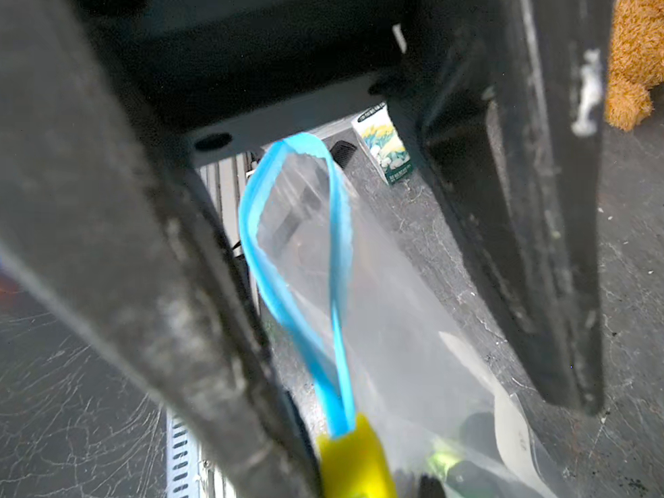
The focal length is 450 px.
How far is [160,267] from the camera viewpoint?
0.06 meters

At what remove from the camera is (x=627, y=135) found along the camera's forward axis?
49.9 cm

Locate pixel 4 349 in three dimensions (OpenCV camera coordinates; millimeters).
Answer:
(-443, 130, 740)

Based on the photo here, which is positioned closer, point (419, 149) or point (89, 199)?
point (89, 199)

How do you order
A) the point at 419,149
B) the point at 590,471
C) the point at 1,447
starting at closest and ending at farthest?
the point at 419,149
the point at 590,471
the point at 1,447

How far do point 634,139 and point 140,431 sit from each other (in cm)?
67.9

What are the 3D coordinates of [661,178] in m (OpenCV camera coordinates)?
(0.382, -0.076, 0.460)

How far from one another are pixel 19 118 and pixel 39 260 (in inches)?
0.52

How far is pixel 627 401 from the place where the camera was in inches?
15.30

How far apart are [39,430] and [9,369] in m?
0.12

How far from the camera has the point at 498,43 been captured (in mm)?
58

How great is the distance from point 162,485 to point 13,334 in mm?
348

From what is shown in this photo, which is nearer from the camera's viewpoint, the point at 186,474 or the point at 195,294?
the point at 195,294

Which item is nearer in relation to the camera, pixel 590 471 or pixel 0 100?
pixel 0 100

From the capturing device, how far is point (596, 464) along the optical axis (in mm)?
380

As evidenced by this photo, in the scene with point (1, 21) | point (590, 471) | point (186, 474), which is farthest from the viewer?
point (186, 474)

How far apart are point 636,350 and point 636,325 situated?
2.4 cm

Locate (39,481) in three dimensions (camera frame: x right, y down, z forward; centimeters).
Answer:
(-33.3, 25.6, 61.9)

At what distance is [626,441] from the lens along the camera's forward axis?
1.235 feet

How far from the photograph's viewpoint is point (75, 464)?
608 millimetres

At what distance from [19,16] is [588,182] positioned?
2.68 inches

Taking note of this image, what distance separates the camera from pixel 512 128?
0.201ft

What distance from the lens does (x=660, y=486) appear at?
0.35 m
